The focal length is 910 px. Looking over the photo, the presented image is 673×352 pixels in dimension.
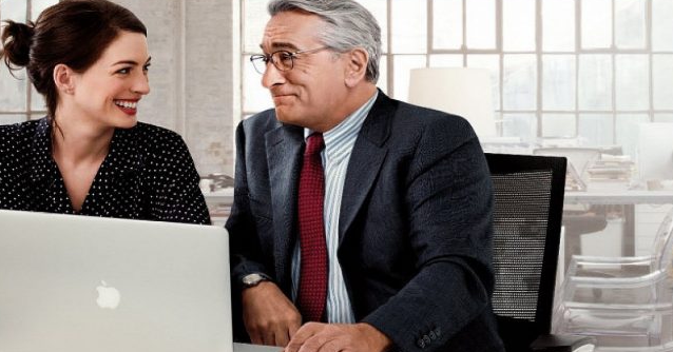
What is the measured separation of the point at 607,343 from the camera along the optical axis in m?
2.89

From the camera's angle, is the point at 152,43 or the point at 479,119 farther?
the point at 152,43

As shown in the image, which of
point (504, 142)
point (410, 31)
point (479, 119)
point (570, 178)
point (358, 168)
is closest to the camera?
point (358, 168)

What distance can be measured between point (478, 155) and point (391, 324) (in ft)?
1.70

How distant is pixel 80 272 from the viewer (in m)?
1.28

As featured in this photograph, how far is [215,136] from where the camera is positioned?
8142mm

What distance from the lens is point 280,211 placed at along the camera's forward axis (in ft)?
6.31

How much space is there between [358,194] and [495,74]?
6735mm

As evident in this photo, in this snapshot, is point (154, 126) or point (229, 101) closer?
point (154, 126)

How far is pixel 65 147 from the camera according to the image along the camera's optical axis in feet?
6.92

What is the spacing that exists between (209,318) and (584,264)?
2.12m

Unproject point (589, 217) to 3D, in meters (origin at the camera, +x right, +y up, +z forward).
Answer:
(1.91, -0.32, 6.88)

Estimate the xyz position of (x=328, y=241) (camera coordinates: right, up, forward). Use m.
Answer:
(-0.02, -0.14, 1.88)

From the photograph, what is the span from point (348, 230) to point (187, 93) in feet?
21.3

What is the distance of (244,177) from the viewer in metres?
2.08

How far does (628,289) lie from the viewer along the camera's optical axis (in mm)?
3169

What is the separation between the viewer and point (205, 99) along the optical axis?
8.12 m

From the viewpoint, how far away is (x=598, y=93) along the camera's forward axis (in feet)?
27.1

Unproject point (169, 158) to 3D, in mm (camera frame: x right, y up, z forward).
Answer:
(-391, 41, 2115)

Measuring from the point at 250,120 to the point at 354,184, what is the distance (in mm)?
388

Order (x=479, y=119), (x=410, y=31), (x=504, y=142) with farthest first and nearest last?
(x=410, y=31) → (x=504, y=142) → (x=479, y=119)

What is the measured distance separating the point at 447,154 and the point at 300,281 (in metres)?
0.41

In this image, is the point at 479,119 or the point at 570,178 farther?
the point at 570,178
